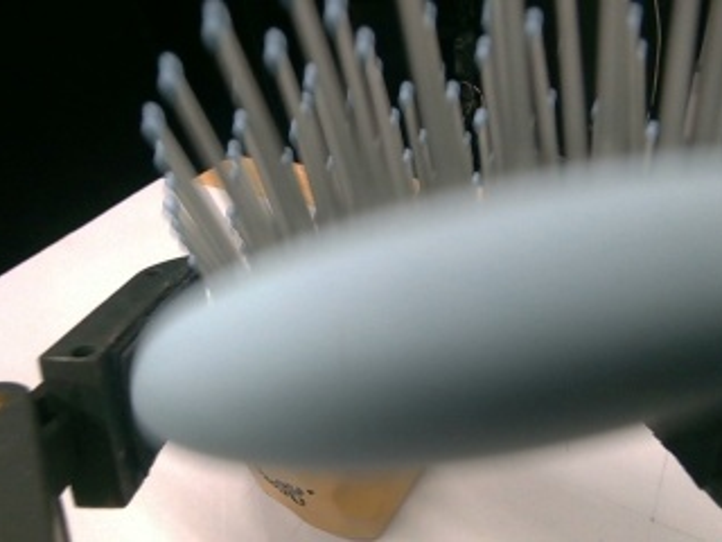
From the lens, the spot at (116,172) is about one thousand one hundred sixty-three millimetres away.
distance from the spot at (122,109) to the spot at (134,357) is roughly one thousand two hundred thirty-nine millimetres
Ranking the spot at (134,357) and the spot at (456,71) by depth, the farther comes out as the spot at (456,71).
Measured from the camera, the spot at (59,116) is one thousand thirty-eight millimetres away.
